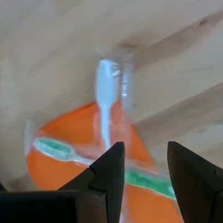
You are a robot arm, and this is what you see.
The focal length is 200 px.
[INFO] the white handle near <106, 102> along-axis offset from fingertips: 2 in.
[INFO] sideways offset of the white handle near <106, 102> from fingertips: Left: 1 in.
